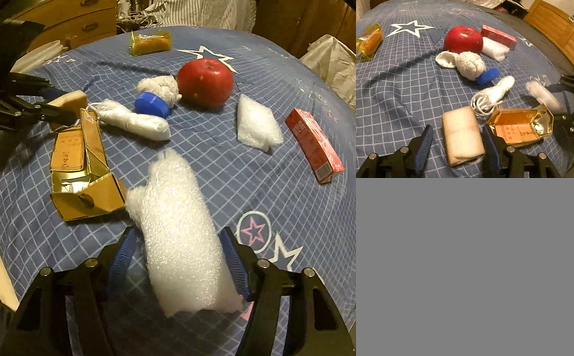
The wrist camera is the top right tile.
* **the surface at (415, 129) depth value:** 10.8 centimetres
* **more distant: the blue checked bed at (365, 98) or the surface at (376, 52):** the surface at (376, 52)
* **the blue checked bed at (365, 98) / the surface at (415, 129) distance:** 8.6 centimetres
